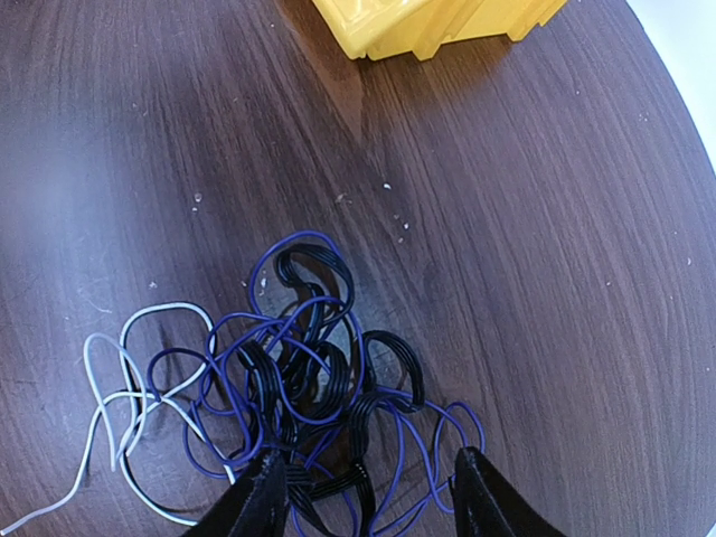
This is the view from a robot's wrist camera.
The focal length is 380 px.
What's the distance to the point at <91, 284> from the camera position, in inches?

5.5 in

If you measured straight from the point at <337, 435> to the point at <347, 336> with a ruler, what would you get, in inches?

1.8 in

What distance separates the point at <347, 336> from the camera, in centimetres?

16.6 cm

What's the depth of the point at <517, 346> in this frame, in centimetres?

18.9 cm

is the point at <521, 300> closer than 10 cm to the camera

no

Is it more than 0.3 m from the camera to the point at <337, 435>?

no

